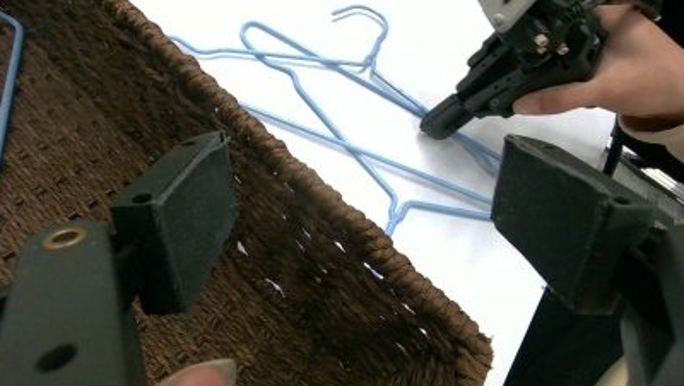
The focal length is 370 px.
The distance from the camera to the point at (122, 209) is 0.07m.
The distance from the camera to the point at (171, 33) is 0.31m.
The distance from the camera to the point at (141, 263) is 0.07m.
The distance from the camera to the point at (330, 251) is 0.14m.
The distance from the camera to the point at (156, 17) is 0.31m.
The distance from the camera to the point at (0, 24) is 0.26m.
